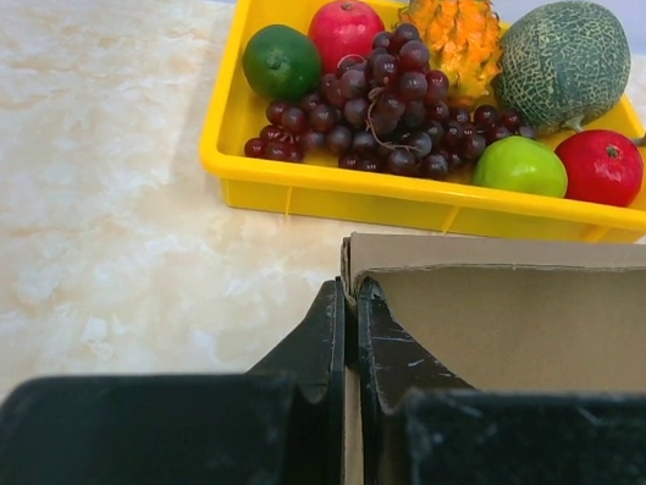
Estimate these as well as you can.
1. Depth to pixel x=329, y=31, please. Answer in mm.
414mm
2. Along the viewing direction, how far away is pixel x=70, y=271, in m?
0.322m
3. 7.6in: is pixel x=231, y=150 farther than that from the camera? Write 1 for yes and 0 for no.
1
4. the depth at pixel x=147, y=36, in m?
0.470m
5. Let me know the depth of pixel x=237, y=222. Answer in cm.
36.3cm
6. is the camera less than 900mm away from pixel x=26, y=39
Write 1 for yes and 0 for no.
1
